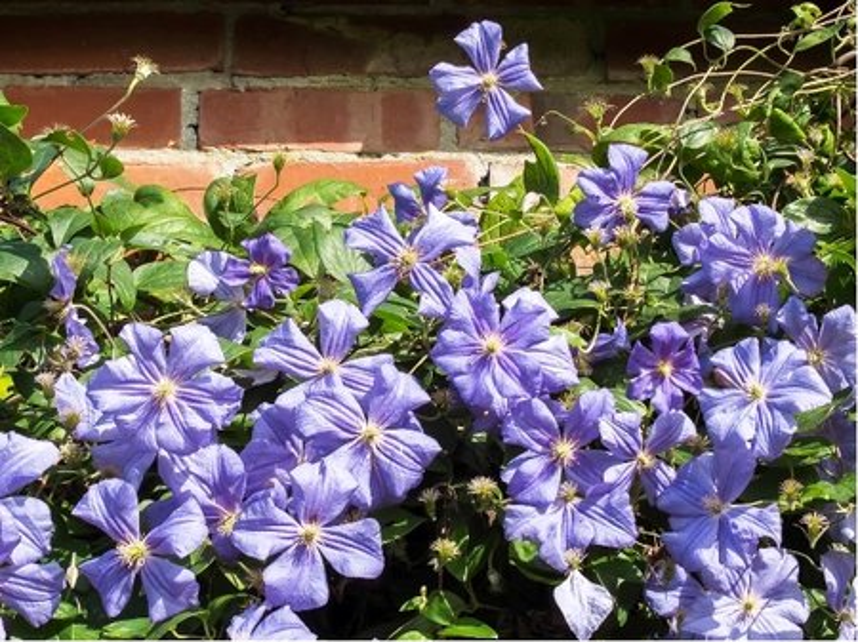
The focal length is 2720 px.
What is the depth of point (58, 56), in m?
2.513
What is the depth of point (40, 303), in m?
2.153
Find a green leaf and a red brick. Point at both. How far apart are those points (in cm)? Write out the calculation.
Green leaf: at (542, 172), depth ≈ 221.9 cm
Red brick: at (321, 119), depth ≈ 250.0 cm
Gap across the image ≈ 20.2 cm
Depth gap = 250.0 - 221.9 = 28.1 cm
Straight-line distance = √(gap across the image² + depth gap²) = √(20.2² + 28.1²) = 34.6 cm
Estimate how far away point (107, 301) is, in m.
2.187
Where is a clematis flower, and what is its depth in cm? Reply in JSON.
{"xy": [166, 387], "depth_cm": 197.9}
